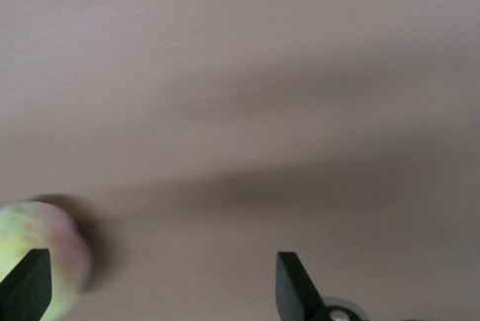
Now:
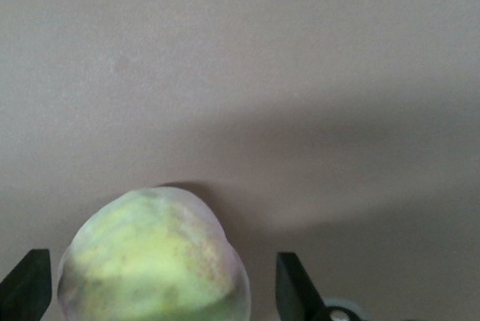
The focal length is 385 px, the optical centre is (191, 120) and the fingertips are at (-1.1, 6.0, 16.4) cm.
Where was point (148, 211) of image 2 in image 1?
[11, 223]
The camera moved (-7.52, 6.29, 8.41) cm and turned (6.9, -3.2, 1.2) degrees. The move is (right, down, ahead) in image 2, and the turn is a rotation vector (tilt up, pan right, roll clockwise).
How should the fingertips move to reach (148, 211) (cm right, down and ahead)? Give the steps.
Same point in image 1: (11, 223)
Lens distortion: small
With the camera's turn undone = (11, 223) rotated by (-6.9, 3.2, -1.2) degrees = (33, 275)
Disparity in x = 33 − 148 = -115 px
Pixels from centre = 33 − 191 = -158 px
Depth = (focal length × move right − pixels from centre × move ahead) / disparity = (385 × (-7.52) − (-158) × 8.41) / (-115) = (-2895.2 − (-1328.78)) / (-115) = -1566.42 / (-115) = 13.6 cm
Right of the camera = (x − centre x) × depth / focal length = (148 − 191) × 13.6 / 385 = -1.5 cm
Down from the camera = (y − centre y) × depth / focal length = (211 − 120) × 13.6 / 385 = 3.2 cm
From the fingertips = (right, down, depth) − fingertips = (-1.5, 3.2, 13.6) − (-1.1, 6.0, 16.4) = (-0.4, -2.8, -2.8) cm
Between the fingers? no
